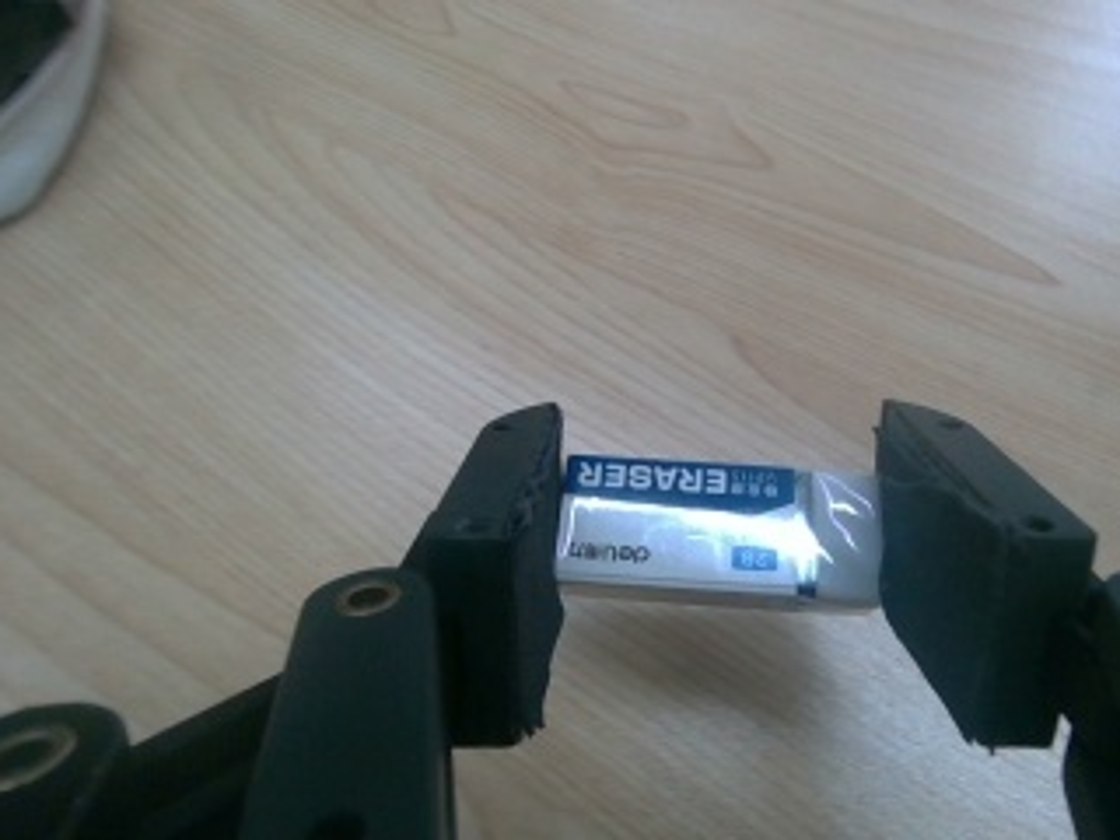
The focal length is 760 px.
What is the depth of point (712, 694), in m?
0.134
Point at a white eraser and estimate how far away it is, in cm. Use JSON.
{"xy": [708, 533], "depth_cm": 8.7}
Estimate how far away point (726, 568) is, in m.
0.085
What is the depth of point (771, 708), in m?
0.132
